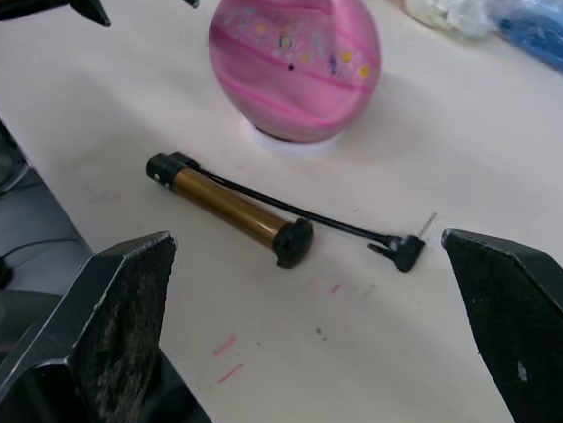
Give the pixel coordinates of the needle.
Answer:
[426,224]

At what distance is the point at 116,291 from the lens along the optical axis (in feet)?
0.22

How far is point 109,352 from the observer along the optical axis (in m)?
0.06

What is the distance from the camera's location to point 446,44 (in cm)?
58.4

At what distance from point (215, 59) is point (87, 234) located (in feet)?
0.70

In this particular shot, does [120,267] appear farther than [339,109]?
No

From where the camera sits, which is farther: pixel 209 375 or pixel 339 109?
pixel 339 109

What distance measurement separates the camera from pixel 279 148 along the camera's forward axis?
424 millimetres

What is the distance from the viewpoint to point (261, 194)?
379 mm

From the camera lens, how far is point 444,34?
60.5 centimetres

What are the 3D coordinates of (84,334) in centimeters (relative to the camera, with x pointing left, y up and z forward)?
(3.0, -1.9, 5.7)

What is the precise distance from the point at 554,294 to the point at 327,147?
1.225 feet

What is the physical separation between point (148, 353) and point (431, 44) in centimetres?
63.1

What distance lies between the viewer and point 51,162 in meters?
0.42

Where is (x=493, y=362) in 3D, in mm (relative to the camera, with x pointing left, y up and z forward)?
(-45, -32, 82)

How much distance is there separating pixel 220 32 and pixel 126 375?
0.38 metres

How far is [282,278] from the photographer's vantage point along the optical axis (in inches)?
12.80

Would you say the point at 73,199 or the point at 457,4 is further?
the point at 457,4
